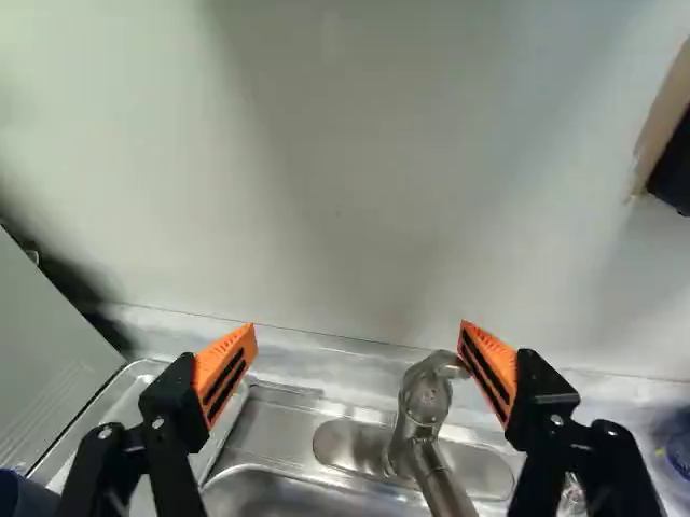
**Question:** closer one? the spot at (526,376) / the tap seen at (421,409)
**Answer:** The spot at (526,376).

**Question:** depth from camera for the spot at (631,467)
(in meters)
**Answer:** ~0.08 m.

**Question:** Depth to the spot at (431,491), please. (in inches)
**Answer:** ~8 in.

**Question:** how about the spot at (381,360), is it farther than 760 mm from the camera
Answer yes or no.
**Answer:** No.

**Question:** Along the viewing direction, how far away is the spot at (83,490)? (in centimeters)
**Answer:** ~8 cm.

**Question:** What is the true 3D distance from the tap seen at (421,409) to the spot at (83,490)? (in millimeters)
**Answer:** ~219 mm.

